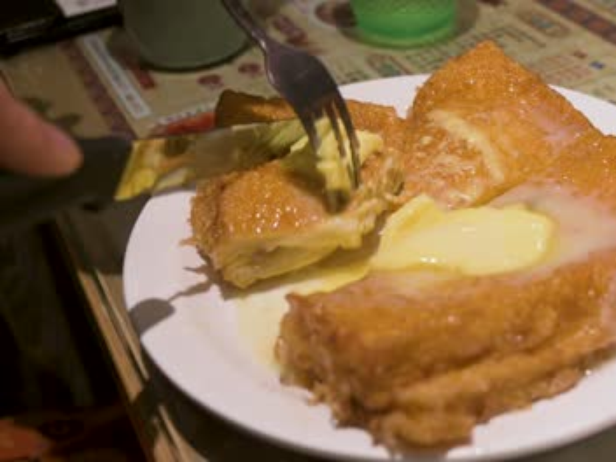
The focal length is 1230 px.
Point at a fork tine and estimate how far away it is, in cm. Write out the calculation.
Position in the image: (349, 137)
Opposite edges: (336, 93), (357, 186)
Size in the image = sqrt((357 - 336)^2 + (186 - 93)^2) = 95 px
Real size: about 3.2 cm
Distance = focal length * real size / size in the image = 1230 * 3.2 / 95 = 41.4 cm
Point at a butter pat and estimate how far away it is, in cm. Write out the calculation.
Position in the image: (462, 238)
Opposite edges: (382, 240), (552, 235)
Size in the image = sqrt((552 - 382)^2 + (240 - 235)^2) = 170 px
Real size: about 5.3 cm
Distance = focal length * real size / size in the image = 1230 * 5.3 / 170 = 38.3 cm
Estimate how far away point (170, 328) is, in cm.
37.8
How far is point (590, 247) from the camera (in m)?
0.372
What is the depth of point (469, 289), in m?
0.358
